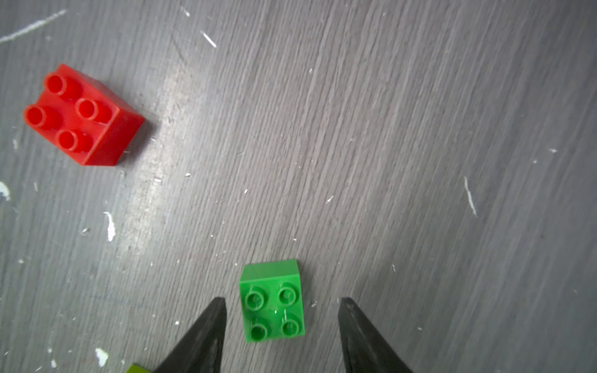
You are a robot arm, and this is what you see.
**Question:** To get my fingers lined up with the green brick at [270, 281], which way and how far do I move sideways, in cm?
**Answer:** left: 1.1 cm

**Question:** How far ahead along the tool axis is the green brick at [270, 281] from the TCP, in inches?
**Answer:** 0.5 in

